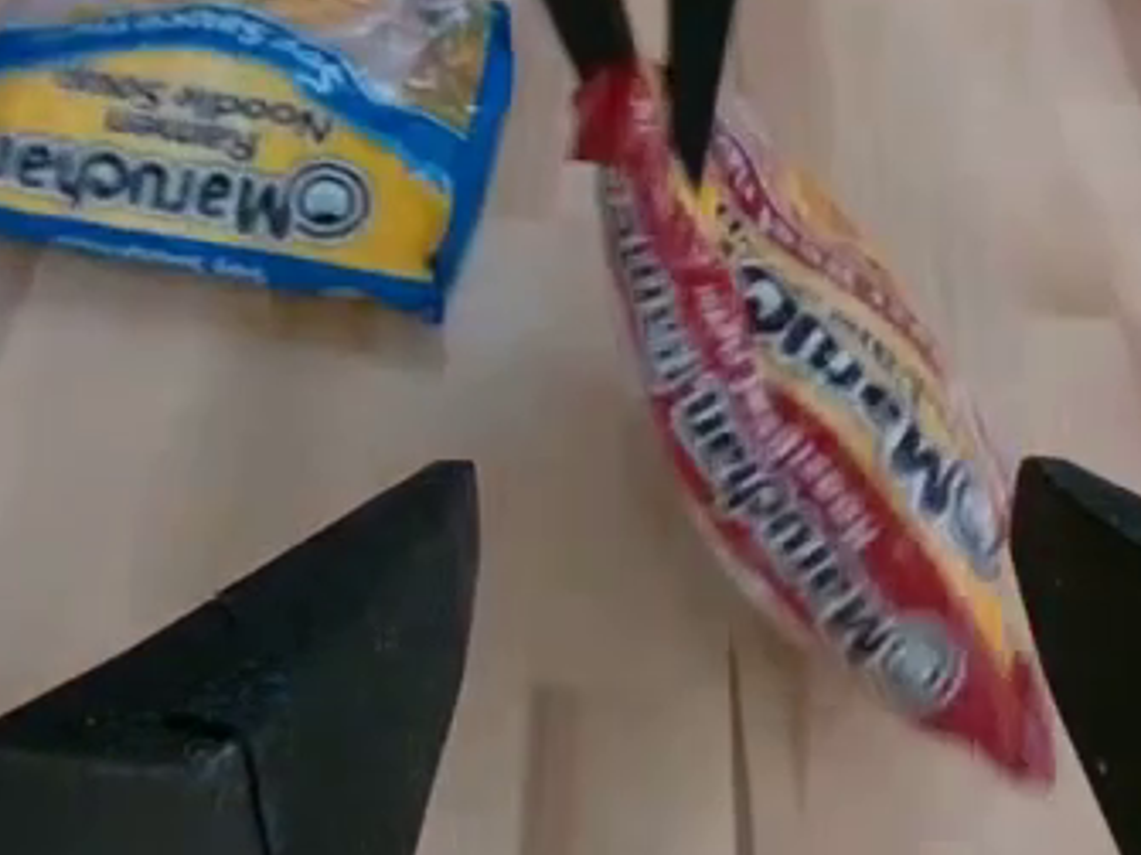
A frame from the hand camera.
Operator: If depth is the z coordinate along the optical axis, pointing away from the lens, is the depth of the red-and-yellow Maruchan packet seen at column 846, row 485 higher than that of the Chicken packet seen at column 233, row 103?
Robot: no
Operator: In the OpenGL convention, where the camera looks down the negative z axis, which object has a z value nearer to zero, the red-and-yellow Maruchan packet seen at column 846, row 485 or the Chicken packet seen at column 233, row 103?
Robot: the red-and-yellow Maruchan packet
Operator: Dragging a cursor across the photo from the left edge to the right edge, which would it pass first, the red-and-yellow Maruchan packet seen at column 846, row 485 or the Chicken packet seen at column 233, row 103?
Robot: the Chicken packet
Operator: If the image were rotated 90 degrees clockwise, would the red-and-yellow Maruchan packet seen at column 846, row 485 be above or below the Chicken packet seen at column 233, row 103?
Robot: below
